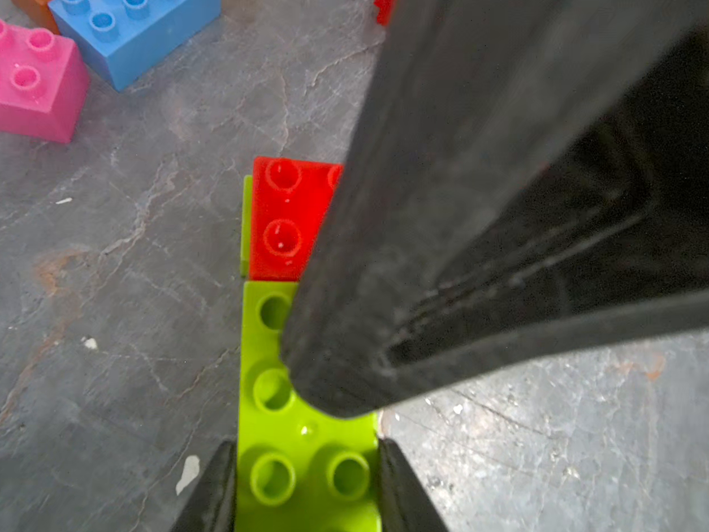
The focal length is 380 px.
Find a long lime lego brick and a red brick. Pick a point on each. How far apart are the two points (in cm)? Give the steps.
Long lime lego brick: at (307, 493), depth ≈ 8.1 cm
Red brick: at (284, 220), depth ≈ 9.5 cm
Gap across the image ≈ 5.6 cm
Depth gap = 9.5 − 8.1 = 1.4 cm
Straight-line distance = √(gap across the image² + depth gap²) = √(5.6² + 1.4²) = 5.8 cm
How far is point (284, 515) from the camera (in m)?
0.079
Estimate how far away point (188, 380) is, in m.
0.137
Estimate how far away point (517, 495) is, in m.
0.147
